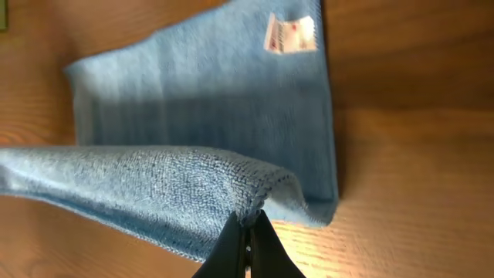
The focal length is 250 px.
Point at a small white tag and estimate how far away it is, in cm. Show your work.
Position in the image: (289, 33)
Edges: (266, 33), (315, 33)
Apparent size = 315 - 266 = 49 px
True size ≈ 3.3 cm
Distance = focal length * true size / apparent size = 250 * 3.3 / 49 = 16.8 cm
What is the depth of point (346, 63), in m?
0.150
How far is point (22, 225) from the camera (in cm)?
42.1
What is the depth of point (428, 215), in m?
0.133
